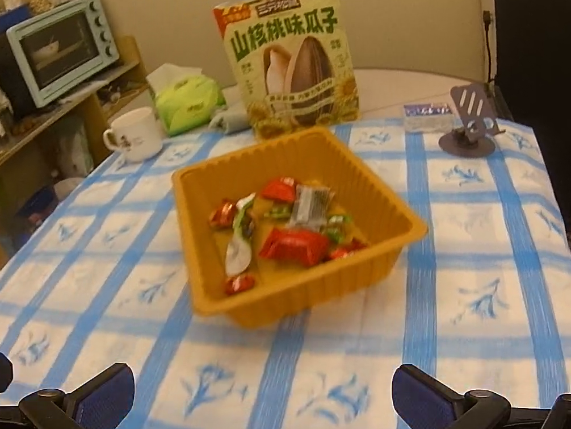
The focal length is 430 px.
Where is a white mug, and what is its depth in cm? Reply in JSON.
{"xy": [133, 134], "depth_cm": 72.9}
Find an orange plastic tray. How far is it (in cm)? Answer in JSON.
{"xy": [313, 154], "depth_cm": 55.8}
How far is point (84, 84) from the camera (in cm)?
131.7
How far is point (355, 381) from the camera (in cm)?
33.6
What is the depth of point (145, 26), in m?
1.355
